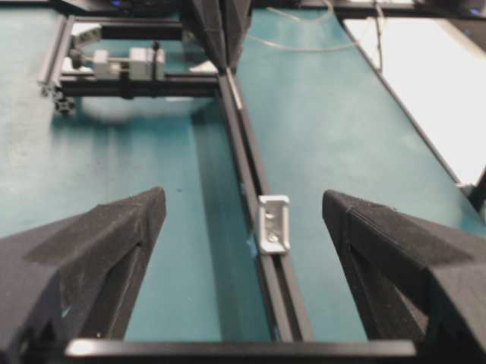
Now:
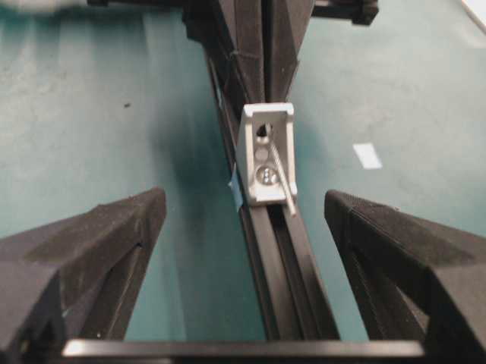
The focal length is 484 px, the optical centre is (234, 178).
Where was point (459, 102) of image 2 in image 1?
[402, 192]
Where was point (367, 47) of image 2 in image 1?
[341, 151]
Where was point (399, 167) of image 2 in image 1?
hidden
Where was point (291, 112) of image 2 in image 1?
[287, 201]
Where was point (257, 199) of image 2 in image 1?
[266, 250]
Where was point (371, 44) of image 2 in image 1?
[344, 149]
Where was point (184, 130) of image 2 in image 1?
[216, 206]
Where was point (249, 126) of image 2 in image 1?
[263, 208]
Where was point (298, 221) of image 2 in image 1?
[290, 266]
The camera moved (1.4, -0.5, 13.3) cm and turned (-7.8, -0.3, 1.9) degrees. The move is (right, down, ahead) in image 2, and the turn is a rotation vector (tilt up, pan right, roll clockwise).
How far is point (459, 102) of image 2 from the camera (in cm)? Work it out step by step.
Same point in image 1: (402, 192)
Lens distortion: small
Without the rotation = (402, 192) rotated by (7.8, 0.3, -1.9) degrees = (405, 120)
Disparity in x = 405 - 459 = -54 px
Pixels from centre = 405 - 234 = 171 px
Depth = (focal length * move right - pixels from centre * move ahead) / disparity = (484 * 1.4 - 171 * 13.3) / (-54) = (677.6 - 2274.3) / (-54) = -1596.7 / (-54) = 29.6 cm
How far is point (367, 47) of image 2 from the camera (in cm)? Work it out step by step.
Same point in image 1: (341, 151)
Lens distortion: small
Without the rotation = (341, 151) rotated by (7.8, 0.3, -1.9) degrees = (343, 80)
Disparity in y = 80 - 47 = 33 px
Pixels from centre = 80 - 178 = -98 px
Depth = (focal length * move down - pixels from centre * move ahead) / disparity = (484 * (-0.5) - (-98) * 13.3) / 33 = (-242 - (-1303.4)) / 33 = 1061.4 / 33 = 32.2 cm
